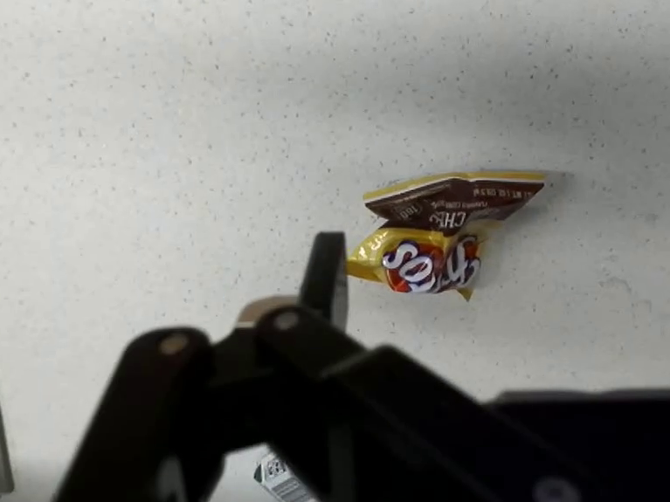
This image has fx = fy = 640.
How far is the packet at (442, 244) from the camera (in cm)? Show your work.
Real span ≈ 8.4 cm
Edge pixels: (437, 291), (451, 174)
Span in pixels = √((451 − 437)² + (291 − 174)²) = 118 px
Distance = focal length × real span / span in pixels = 640 × 8.4 / 118 = 45.6 cm
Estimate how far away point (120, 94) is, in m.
0.46
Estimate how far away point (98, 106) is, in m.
0.46
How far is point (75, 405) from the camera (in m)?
0.58
